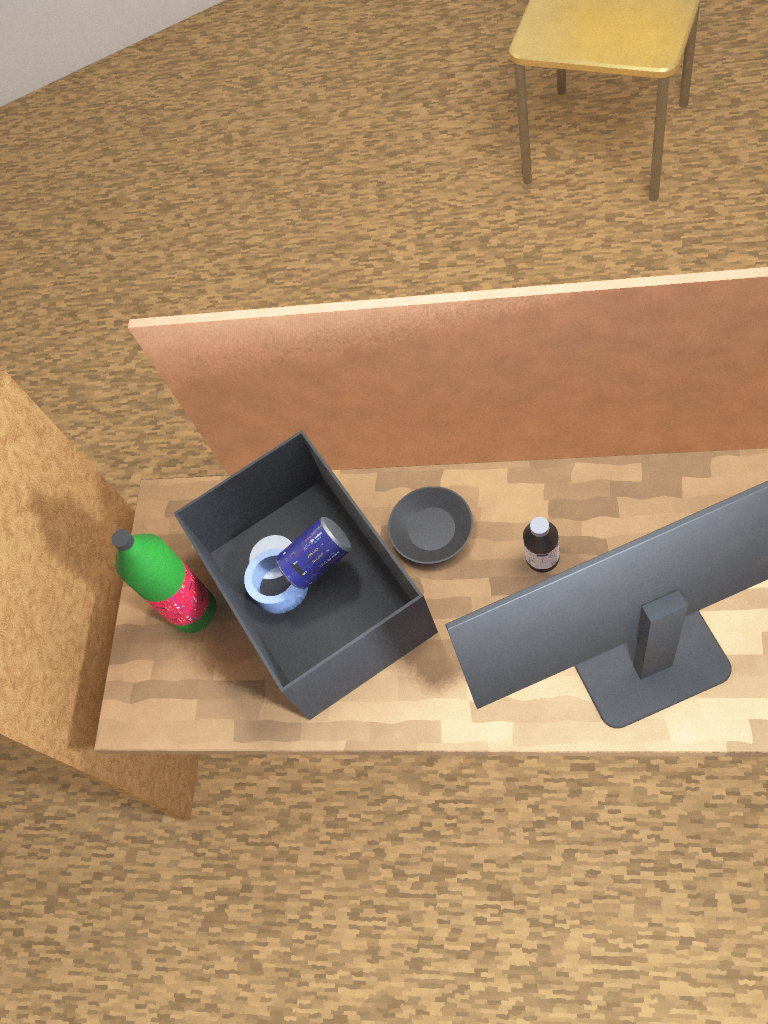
Operator: Find out if the bottle at (541, 545) is farther than 0.7 meters from the camera
Robot: Yes.
Operator: For this image, determine the depth of the monitor at (622, 613). Roughly is fine. Use a full sentence.
Robot: The depth at the monitor at (622, 613) is 1.3 meters.
Operator: The plate at (430, 524) — depth? Roughly is fine. Use a full sentence.
Robot: The depth of the plate at (430, 524) is 1.7 meters.
Operator: How much distance separates the camera from the spot at pixel (200, 553)? Roughly is fine. Use a full sentence.
Robot: Measured from the camera, the spot at pixel (200, 553) is 1.6 meters away.
Operator: does the spot at pixel (545, 266) sit further than 1.5 meters away from the lens
Robot: Yes.
Operator: Please estimate how far the plate at (430, 524) lies from the monitor at (622, 613). Roughly is fine. Use a full sentence.
Robot: The Euclidean distance from the plate at (430, 524) to the monitor at (622, 613) measures 0.5 meters.
Operator: Distance of the bottle at (541, 545) relative to the spot at pixel (527, 578)? Roughly is fine. Use a full sentence.
Robot: Going straight from the spot at pixel (527, 578) to the bottle at (541, 545) covers 0.1 meters.
